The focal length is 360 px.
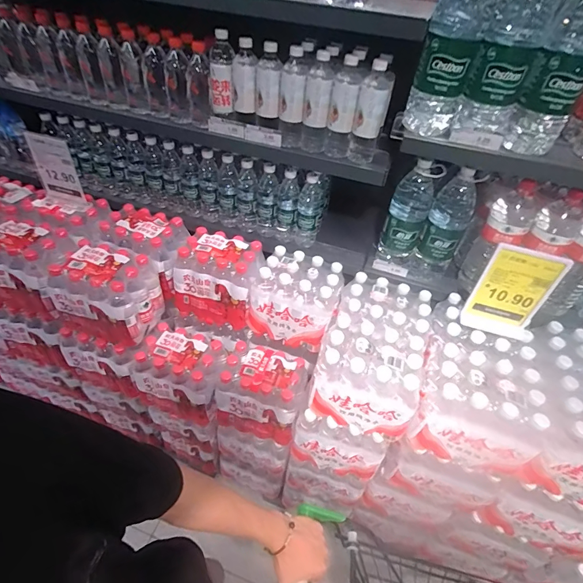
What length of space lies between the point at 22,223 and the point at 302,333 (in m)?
0.85

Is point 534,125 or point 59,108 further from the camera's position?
point 59,108

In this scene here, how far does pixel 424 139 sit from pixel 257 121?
40.0cm

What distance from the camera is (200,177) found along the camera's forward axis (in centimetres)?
110.7

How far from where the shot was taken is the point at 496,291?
861 mm

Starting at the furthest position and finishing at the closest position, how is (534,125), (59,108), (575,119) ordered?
(59,108) → (575,119) → (534,125)

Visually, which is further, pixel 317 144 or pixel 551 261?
pixel 317 144

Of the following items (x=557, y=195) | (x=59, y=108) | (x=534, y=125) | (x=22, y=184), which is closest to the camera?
(x=534, y=125)

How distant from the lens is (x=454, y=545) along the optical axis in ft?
3.59

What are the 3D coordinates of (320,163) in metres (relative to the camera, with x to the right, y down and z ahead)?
(0.076, -0.336, 0.950)

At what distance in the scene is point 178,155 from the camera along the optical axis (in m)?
1.05

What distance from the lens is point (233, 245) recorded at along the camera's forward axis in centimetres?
106.0

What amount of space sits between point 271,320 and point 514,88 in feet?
2.51

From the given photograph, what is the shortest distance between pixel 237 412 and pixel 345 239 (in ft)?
2.35

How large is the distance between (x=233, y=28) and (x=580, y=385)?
1.09 metres

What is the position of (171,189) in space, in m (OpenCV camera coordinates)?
(-0.370, -0.313, 1.117)

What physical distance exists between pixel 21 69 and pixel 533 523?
1.76m

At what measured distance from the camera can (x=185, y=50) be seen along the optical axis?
0.87 m

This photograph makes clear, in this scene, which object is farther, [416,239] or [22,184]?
[22,184]

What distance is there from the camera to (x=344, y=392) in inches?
33.27

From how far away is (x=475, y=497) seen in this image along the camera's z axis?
914 millimetres

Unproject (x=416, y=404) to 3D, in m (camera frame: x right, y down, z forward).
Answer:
(0.276, 0.248, 0.797)

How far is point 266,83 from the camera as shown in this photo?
0.84 metres
